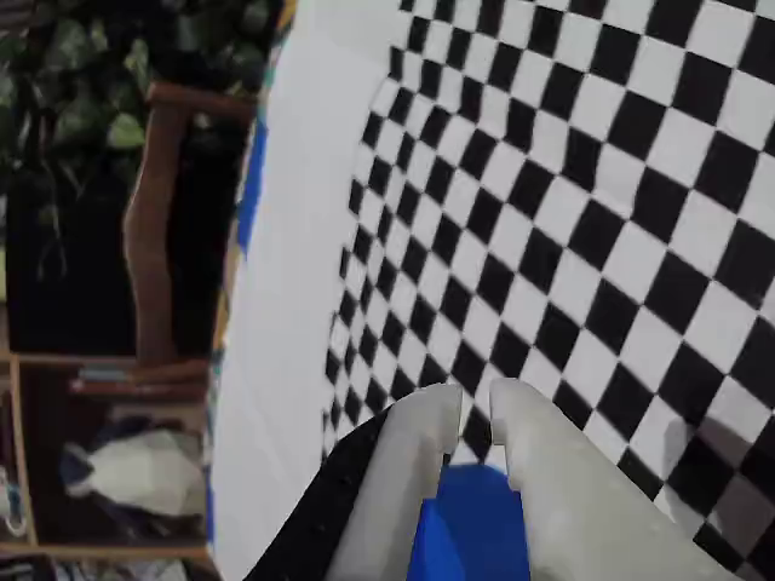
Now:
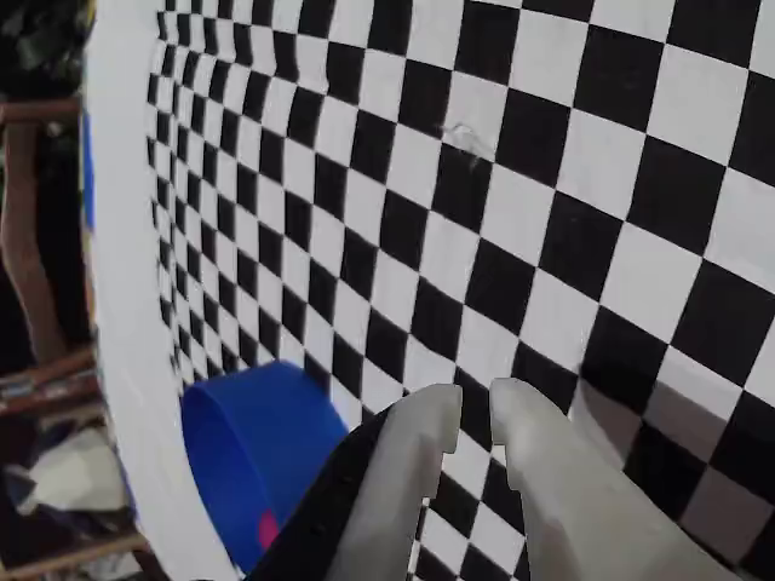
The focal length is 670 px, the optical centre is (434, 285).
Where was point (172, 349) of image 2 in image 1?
[330, 407]
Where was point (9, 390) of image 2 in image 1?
[88, 370]
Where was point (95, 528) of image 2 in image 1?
[144, 527]
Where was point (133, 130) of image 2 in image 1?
[333, 163]
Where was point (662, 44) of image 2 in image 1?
out of view
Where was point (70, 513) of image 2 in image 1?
[124, 509]
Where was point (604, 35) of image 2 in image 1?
out of view
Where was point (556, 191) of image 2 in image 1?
out of view
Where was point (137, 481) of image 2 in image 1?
[225, 509]
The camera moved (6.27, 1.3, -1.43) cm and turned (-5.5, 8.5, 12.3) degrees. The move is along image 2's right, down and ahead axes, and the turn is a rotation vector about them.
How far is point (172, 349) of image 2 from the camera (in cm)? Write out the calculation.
In image 1: (330, 407)
Lens distortion: too large to triangulate
Estimated depth ≈ 40.3 cm
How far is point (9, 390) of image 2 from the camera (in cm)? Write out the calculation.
In image 1: (88, 370)
Lens distortion: too large to triangulate
Estimated depth ≈ 105.6 cm
